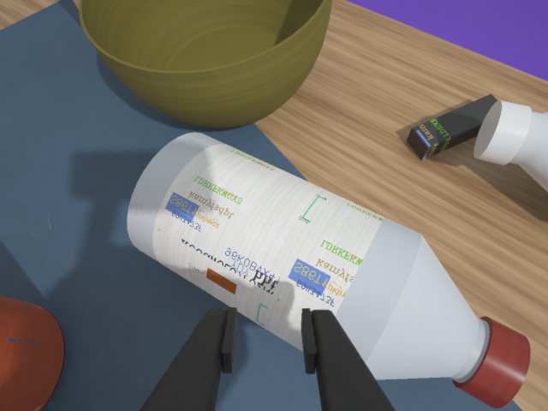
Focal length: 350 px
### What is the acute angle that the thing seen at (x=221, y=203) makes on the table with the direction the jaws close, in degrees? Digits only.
30

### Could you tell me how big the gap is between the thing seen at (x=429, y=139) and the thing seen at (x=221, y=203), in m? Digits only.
0.067

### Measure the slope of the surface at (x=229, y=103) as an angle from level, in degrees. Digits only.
80

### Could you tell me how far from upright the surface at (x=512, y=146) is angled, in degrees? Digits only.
29

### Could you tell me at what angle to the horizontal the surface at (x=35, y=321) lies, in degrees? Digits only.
90

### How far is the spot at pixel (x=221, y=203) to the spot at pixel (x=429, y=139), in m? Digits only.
0.135

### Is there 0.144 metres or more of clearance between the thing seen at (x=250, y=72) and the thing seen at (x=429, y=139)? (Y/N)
N

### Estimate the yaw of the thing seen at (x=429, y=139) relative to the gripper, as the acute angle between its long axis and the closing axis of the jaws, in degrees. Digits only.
24

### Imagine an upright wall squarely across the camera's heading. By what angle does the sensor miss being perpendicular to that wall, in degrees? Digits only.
26

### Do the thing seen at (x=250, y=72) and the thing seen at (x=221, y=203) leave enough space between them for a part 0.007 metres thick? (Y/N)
Y

